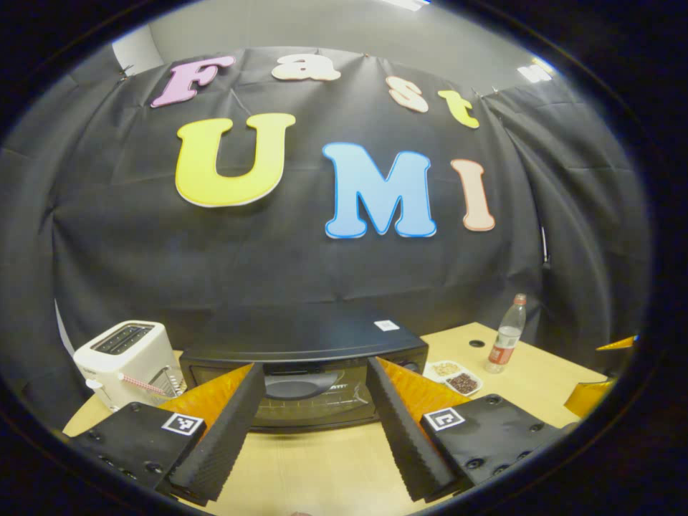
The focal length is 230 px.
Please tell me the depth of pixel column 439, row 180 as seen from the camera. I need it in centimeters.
72.7 cm.
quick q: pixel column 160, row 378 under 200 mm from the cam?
No.
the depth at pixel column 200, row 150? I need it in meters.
0.498 m.
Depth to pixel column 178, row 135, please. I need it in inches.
18.5 in.
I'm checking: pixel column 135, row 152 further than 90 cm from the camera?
No.
